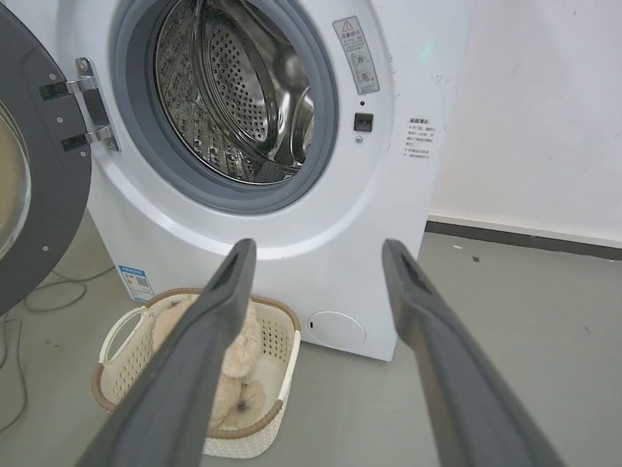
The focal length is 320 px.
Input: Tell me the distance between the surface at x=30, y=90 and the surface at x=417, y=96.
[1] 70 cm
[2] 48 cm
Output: 2
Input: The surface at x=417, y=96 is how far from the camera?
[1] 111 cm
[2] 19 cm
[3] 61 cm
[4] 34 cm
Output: 4
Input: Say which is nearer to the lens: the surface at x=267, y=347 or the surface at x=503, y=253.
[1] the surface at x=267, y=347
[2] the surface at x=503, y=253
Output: 1
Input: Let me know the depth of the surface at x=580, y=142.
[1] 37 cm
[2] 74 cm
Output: 2
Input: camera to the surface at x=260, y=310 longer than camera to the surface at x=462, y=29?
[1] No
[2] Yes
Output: 2
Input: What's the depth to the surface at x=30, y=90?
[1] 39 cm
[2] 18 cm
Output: 1
